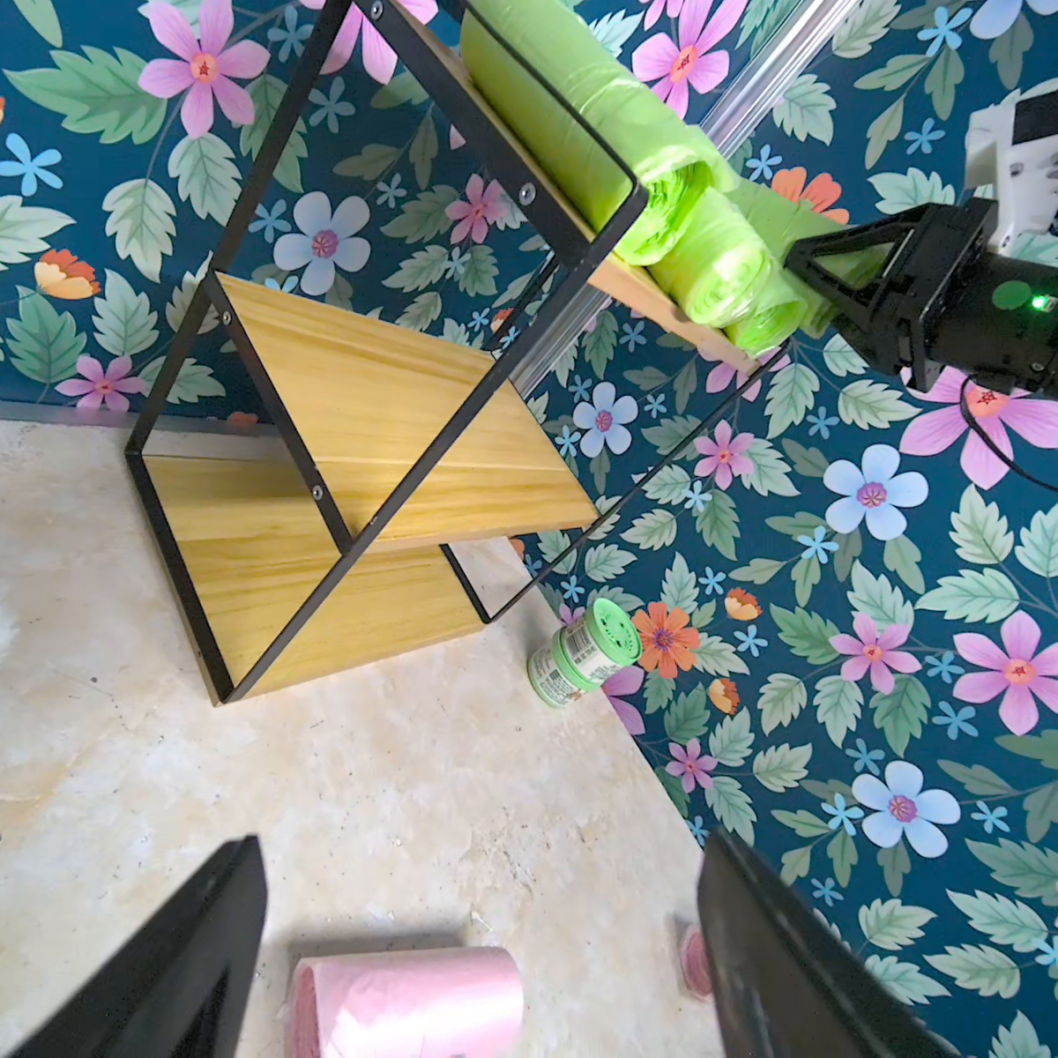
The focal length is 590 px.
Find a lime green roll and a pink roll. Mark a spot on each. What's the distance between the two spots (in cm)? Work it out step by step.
Lime green roll: pixel (712, 273), depth ~ 28.2 cm
Pink roll: pixel (395, 1004), depth ~ 31.6 cm
Gap across the image ~ 38.5 cm
Depth gap = 31.6 - 28.2 = 3.4 cm
Total distance = sqrt(gap across the image**2 + depth gap**2) = sqrt(38.5**2 + 3.4**2) = 38.6 cm
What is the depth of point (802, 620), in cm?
65.8
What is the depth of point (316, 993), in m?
0.300
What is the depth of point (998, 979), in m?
0.570
